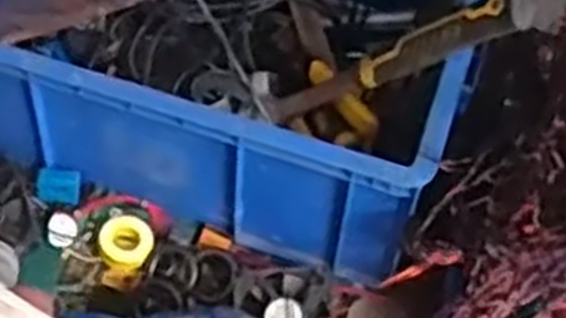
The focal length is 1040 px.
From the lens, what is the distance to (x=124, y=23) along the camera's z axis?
98.8 cm

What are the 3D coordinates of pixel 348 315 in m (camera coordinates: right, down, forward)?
(0.056, 0.135, 0.913)

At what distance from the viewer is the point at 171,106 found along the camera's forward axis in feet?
2.68

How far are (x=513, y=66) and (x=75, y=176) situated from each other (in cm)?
39.1

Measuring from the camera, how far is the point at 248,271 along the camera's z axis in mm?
890

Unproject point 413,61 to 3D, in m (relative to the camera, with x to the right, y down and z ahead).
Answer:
(0.107, -0.080, 0.858)

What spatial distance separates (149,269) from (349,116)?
222 millimetres

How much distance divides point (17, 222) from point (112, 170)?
98mm

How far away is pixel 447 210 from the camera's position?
0.78m

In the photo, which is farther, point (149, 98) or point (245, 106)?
point (245, 106)

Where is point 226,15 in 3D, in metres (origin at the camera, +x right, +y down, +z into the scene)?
(-0.056, -0.142, 1.020)

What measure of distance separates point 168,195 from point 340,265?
0.17 meters

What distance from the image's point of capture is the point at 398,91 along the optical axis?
95.6 centimetres

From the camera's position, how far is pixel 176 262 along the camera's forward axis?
90.2cm

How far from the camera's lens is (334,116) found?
3.162ft

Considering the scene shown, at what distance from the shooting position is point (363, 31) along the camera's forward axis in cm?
104.9

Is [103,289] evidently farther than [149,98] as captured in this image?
Yes

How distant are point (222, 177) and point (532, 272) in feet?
0.86

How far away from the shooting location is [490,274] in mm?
794

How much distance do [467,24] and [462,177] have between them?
0.12 meters

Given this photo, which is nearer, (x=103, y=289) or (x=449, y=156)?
(x=449, y=156)
